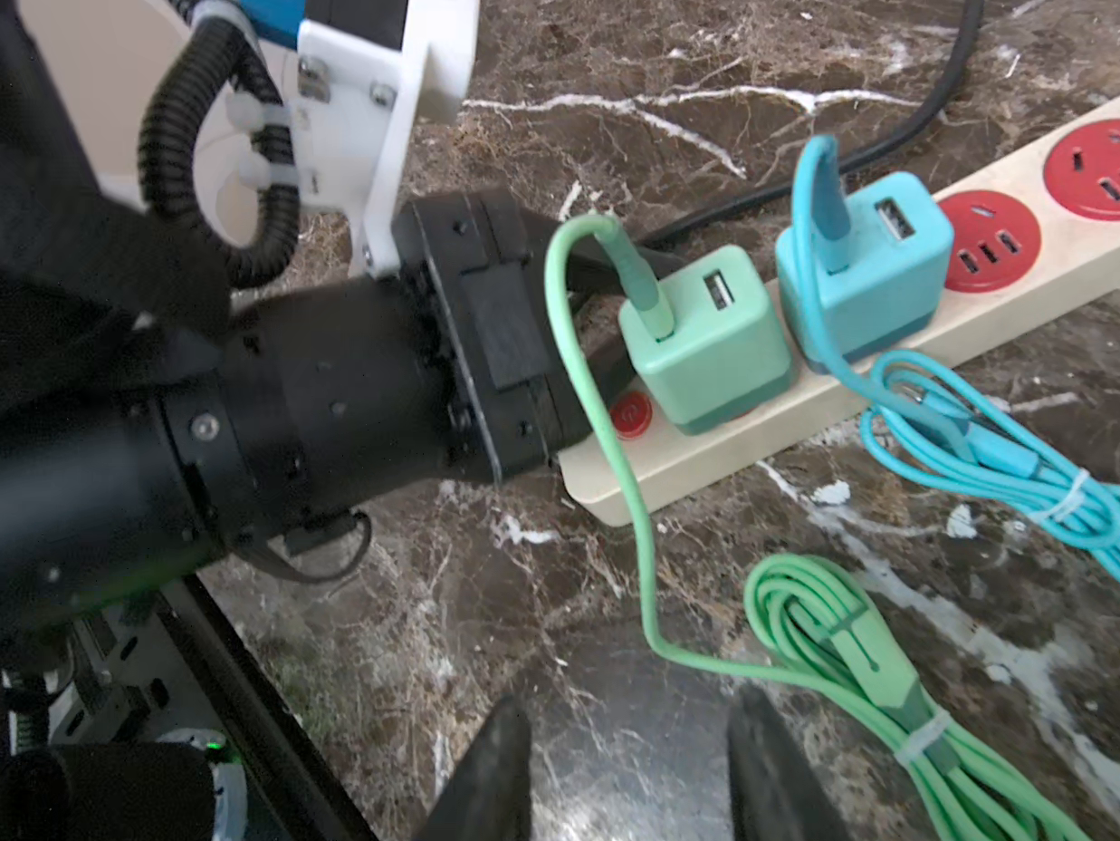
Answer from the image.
* **object width the green charger @ 710,344:** 0.040 m
* **the blue charger @ 870,279 camera depth:** 0.156 m
* **camera-to-green charger @ 710,344 distance:** 0.167 m
* **depth reading for the cream power strip @ 1079,242:** 0.185 m
